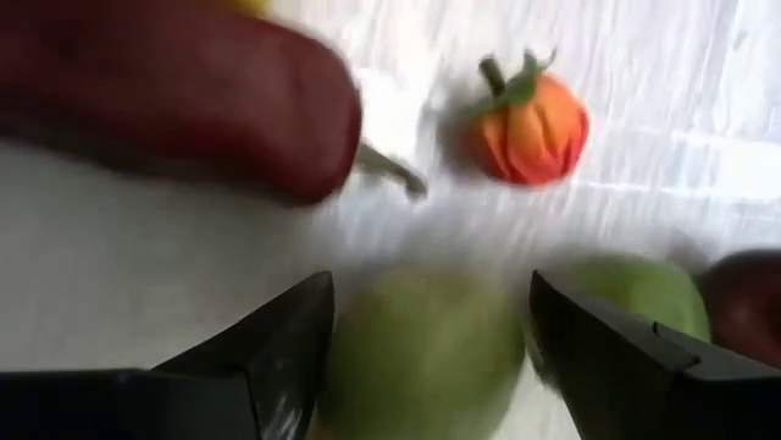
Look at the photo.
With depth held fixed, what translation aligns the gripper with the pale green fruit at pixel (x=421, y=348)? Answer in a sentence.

You point straight at the pale green fruit at pixel (x=421, y=348) after moving 0.4cm left and 0.2cm down.

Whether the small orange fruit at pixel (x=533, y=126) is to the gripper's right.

yes

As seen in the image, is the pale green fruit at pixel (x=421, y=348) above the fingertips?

No.

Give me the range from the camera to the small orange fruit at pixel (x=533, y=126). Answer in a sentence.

The depth of the small orange fruit at pixel (x=533, y=126) is 10.0cm.

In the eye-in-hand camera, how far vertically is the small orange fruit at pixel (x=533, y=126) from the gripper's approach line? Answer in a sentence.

From the hand camera's perspective, the small orange fruit at pixel (x=533, y=126) is offset from the gripper centerline by 4.3cm up.

